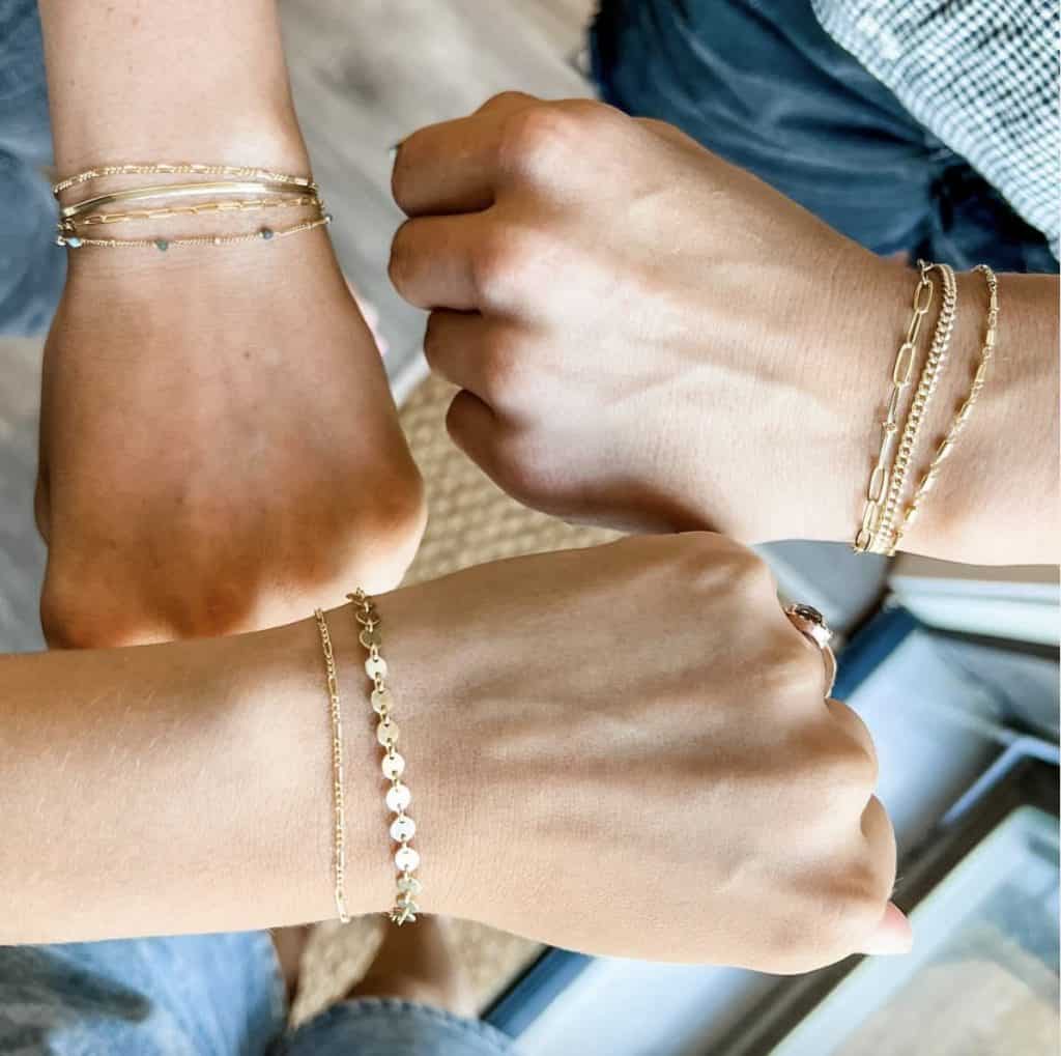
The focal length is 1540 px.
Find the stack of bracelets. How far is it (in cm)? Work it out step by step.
Pixel: (905, 434)
Edge pixels: (876, 553), (979, 264)
Size in the image = √((979 - 876)² + (553 - 264)²) = 307 px
Actual size ≈ 5.6 cm
Distance = focal length · actual size / size in the image = 1540 · 5.6 / 307 = 28.1 cm
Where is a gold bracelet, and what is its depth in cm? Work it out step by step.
Pixel: (389, 760)
Edge pixels: (363, 591), (413, 919)
Size in the image = √((413 - 363)² + (919 - 591)²) = 332 px
Actual size ≈ 5.5 cm
Distance = focal length · actual size / size in the image = 1540 · 5.5 / 332 = 25.5 cm
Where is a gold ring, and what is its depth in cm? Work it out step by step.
Pixel: (815, 635)
Edge pixels: (800, 605), (835, 684)
Size in the image = √((835 - 800)² + (684 - 605)²) = 86 px
Actual size ≈ 1.6 cm
Distance = focal length · actual size / size in the image = 1540 · 1.6 / 86 = 28.7 cm
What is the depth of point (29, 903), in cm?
24.7
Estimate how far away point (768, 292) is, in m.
0.28
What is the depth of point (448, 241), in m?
0.28
